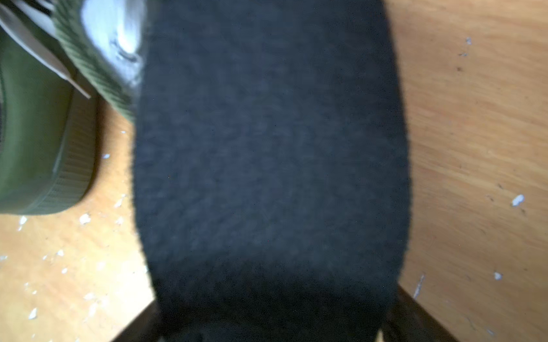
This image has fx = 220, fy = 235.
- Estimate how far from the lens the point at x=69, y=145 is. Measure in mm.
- 166 mm.
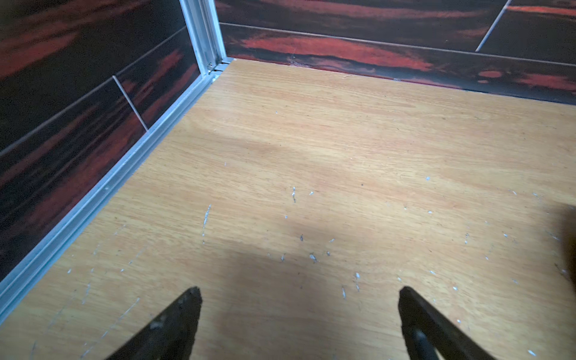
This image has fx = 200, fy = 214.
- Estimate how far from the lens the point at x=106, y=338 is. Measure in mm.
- 136 mm.
